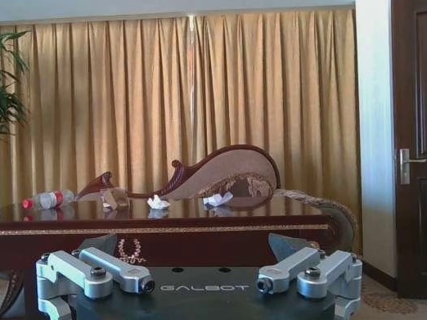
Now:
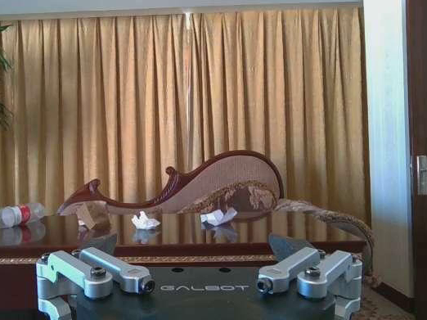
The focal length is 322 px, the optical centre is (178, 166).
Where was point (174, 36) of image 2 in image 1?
[179, 38]
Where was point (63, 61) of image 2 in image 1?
[75, 62]
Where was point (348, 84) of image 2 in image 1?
[343, 82]
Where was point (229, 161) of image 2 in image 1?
[230, 155]
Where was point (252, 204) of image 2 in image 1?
[250, 193]
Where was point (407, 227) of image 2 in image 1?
[392, 214]
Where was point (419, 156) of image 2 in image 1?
[402, 149]
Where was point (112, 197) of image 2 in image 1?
[122, 189]
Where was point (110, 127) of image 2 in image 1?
[120, 123]
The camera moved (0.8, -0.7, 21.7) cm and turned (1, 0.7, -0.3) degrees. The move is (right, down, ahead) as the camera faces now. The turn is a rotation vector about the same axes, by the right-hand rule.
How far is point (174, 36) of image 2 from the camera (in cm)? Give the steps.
Same point in image 1: (179, 38)
Lens distortion: small
Corrected for the turn = (179, 38) rotated by (-1, -0.7, 0.3) degrees = (176, 44)
Parallax in y = 44 - 36 = 8 px, too small to triangulate
Depth ≈ 288.8 cm
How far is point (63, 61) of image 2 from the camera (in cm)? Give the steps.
Same point in image 1: (75, 62)
Lens distortion: small
Corrected for the turn = (75, 62) rotated by (-1, -0.7, 0.3) degrees = (72, 67)
Parallax in x = 72 - 63 = 9 px, too small to triangulate
Depth ≈ 292.8 cm
